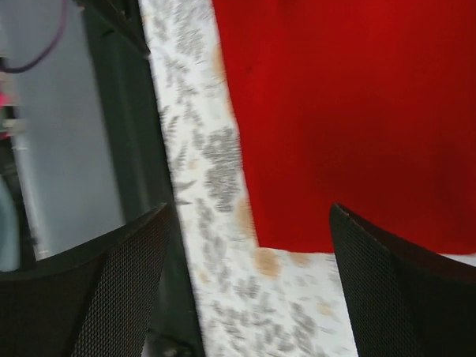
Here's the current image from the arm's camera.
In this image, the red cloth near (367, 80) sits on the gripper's right.
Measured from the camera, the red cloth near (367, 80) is 19.9 cm away.
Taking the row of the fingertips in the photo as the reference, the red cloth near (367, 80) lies above it.
